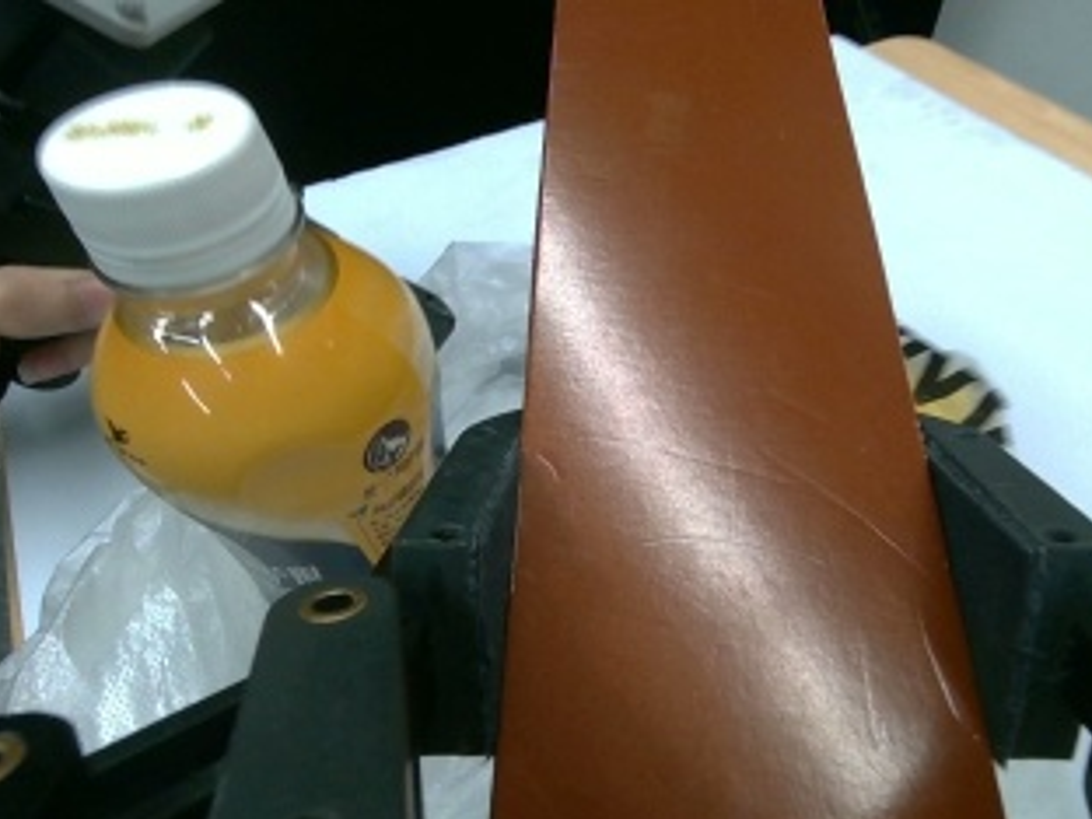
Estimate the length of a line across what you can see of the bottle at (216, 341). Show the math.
Real size ~ 5.1 cm
Endpoints: (107, 436), (337, 237)
Size in the image = sqrt((337 - 107)**2 + (436 - 237)**2) = 304 px
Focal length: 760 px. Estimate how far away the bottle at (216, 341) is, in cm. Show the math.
Depth = focal length * real size / size in the image = 760 * 5.1 / 304 = 12.7 cm
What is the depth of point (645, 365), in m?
0.095
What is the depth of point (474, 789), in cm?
20.1
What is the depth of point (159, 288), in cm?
11.3
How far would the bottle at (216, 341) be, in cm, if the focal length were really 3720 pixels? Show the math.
Depth = focal length * real size / size in the image = 3720 * 5.1 / 304 = 62.4 cm
